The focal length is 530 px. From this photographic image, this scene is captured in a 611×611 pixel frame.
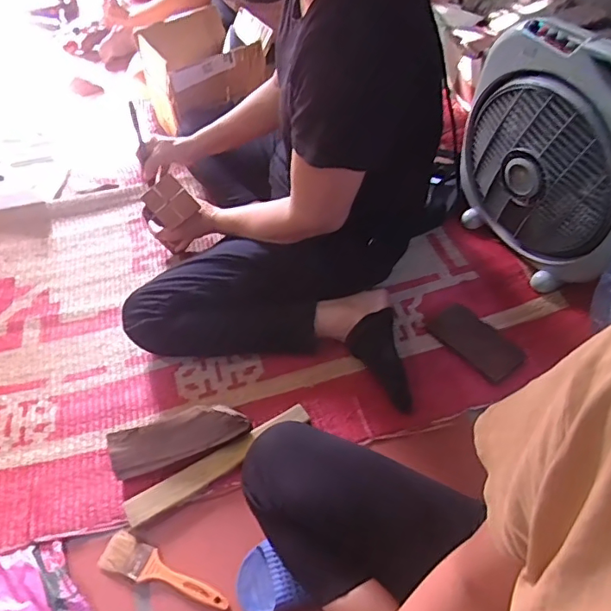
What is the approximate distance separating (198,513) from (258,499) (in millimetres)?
179

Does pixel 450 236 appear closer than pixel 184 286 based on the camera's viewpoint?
No

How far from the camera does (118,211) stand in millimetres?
1141

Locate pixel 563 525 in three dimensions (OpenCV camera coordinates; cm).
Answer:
(12.9, 11.0, 26.7)

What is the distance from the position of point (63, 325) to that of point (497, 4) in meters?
1.367

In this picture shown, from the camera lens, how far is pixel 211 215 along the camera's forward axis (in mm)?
910

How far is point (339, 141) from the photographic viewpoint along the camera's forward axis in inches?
41.91

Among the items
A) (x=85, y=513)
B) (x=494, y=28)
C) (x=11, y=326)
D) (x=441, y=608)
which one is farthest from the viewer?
(x=494, y=28)

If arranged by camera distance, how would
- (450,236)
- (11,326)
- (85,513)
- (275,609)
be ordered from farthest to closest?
(450,236)
(11,326)
(85,513)
(275,609)

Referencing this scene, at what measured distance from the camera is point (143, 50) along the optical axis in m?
1.152

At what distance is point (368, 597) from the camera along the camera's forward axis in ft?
1.827

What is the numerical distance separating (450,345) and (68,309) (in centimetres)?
69.0

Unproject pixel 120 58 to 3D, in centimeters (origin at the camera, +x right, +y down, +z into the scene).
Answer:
(-52.8, -70.5, 152.1)

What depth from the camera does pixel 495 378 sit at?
861 mm

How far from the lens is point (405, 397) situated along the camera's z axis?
2.741 feet

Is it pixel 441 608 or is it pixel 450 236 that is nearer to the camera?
pixel 441 608

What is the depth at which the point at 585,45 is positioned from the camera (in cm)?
75.4

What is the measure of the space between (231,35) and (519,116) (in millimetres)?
627

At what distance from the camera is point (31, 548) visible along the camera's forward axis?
71.1 centimetres

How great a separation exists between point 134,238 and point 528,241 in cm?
75.9

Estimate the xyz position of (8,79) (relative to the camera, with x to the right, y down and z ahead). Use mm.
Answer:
(-826, -627, 1482)

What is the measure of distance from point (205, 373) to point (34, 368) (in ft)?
0.978

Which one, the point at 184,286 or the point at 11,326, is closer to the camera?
the point at 184,286
